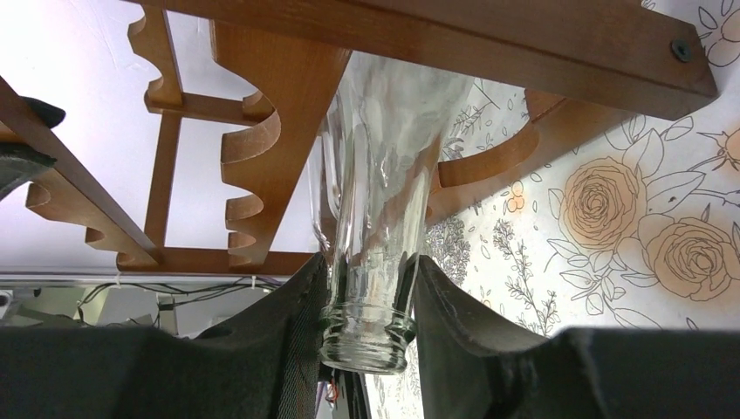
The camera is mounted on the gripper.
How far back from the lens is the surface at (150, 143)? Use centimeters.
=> 57.8
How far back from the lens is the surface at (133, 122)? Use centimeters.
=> 54.8
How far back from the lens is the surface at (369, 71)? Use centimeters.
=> 12.7
